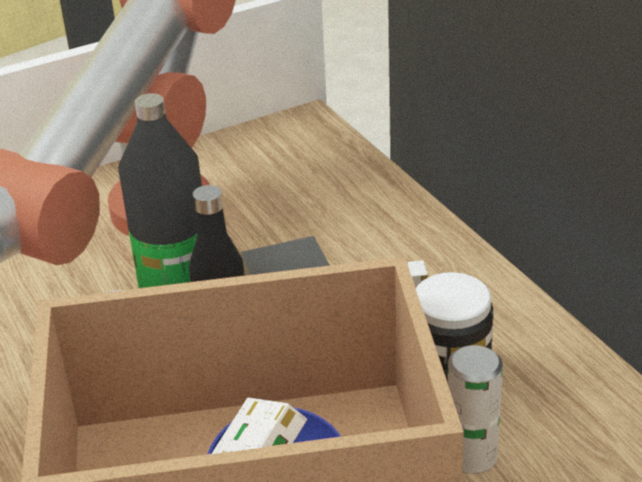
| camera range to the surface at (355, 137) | 1.77 m |
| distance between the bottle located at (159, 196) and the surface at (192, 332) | 0.15 m |
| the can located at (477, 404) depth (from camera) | 1.15 m |
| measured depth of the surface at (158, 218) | 1.28 m |
